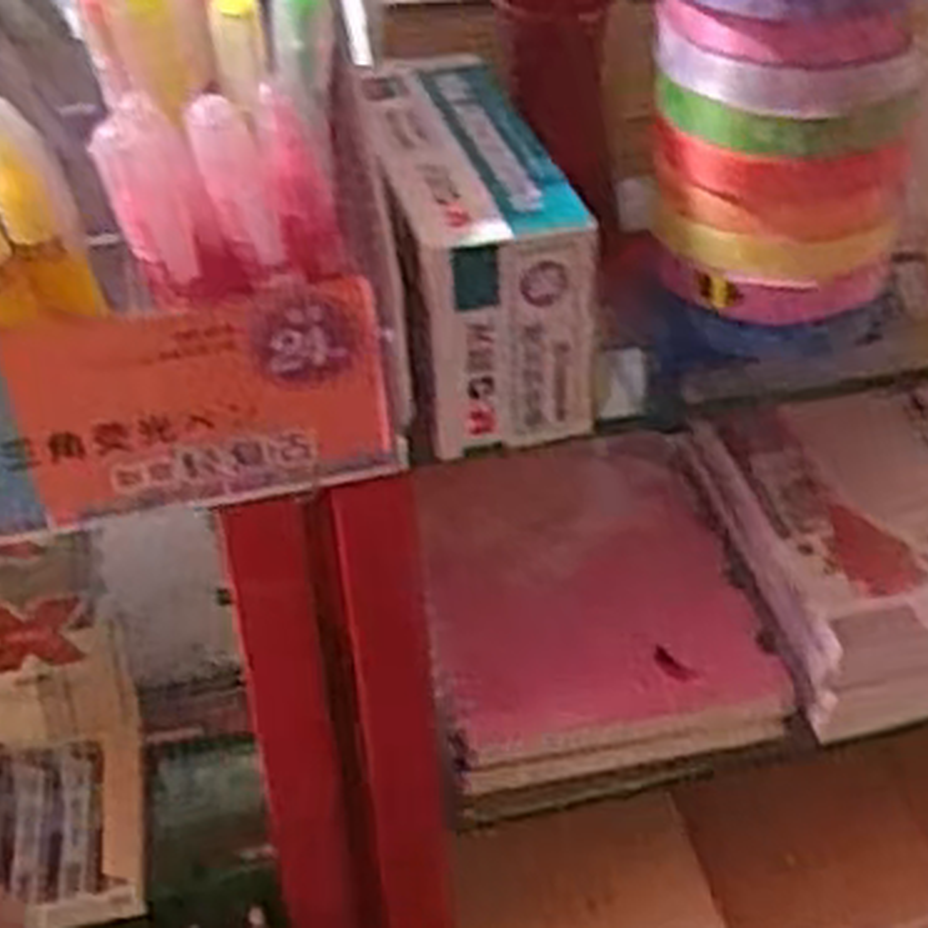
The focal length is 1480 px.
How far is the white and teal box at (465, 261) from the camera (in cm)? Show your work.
Endpoints: (460, 56), (530, 446)
Actual span: about 15.3 cm
Apparent span = sqrt((530 - 460)^2 + (446 - 56)^2) = 396 px
Depth = focal length * actual span / apparent span = 1480 * 15.3 / 396 = 57.2 cm
